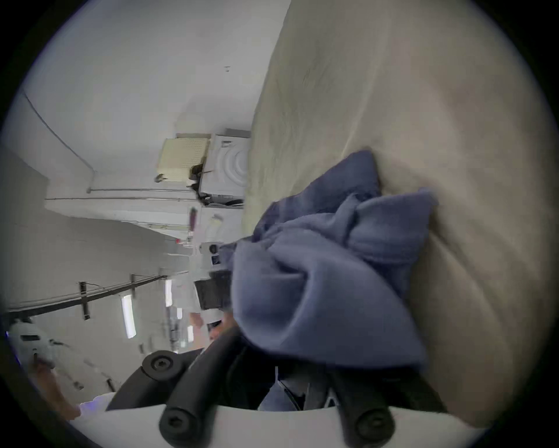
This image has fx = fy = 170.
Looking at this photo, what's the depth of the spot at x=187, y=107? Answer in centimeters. 99.9
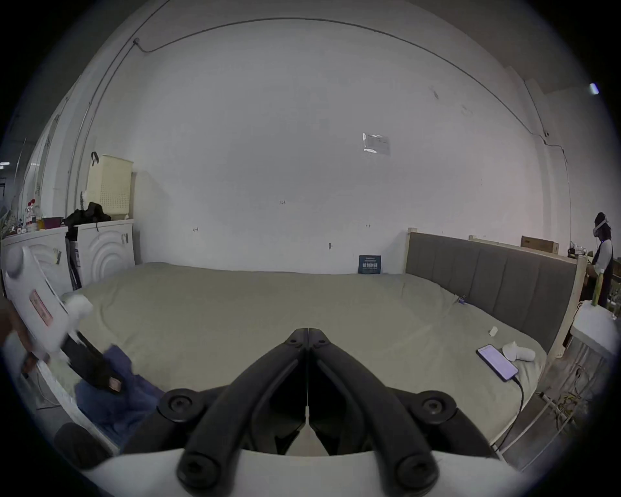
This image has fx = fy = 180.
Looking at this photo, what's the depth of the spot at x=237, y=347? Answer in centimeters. 42.4
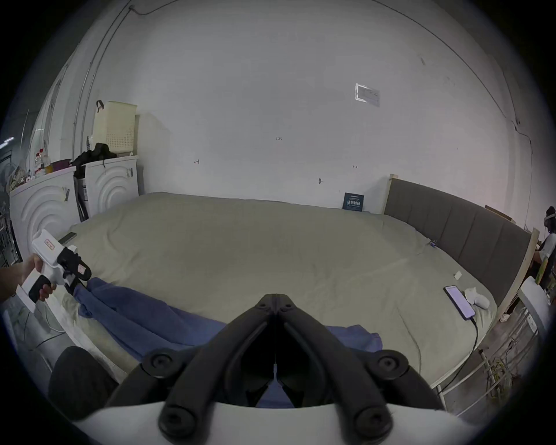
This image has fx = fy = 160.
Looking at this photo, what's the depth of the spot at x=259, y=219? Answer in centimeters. 80.8
